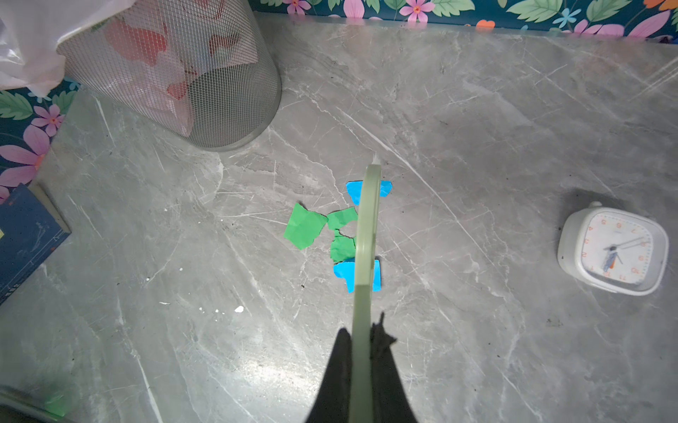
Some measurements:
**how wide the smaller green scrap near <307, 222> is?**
That'd be about 53 mm.

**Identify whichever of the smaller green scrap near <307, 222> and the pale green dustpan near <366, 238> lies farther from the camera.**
I think the smaller green scrap.

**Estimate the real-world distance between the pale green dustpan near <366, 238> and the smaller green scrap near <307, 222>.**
About 277 mm apart.

